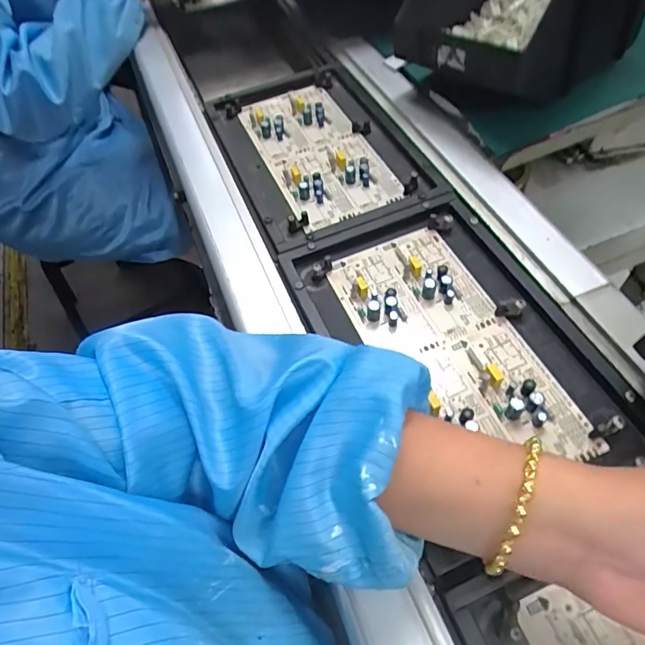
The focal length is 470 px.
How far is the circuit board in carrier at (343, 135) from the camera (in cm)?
49.8
